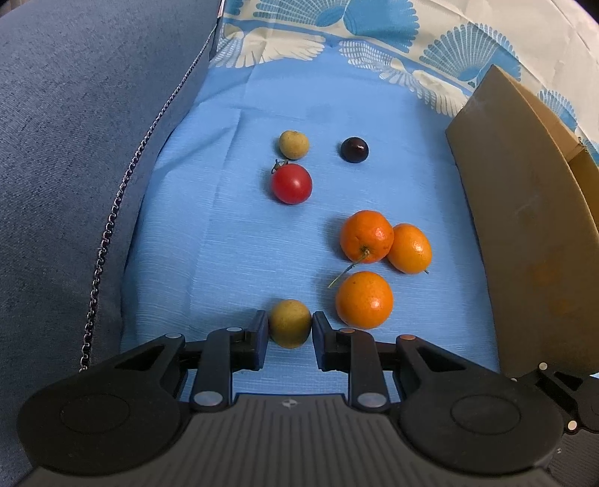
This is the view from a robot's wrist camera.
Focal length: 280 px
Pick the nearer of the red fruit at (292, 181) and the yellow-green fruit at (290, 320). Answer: The yellow-green fruit
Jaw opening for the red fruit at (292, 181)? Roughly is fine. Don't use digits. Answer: Three centimetres
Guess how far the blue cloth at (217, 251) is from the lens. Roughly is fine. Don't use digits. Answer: Nineteen centimetres
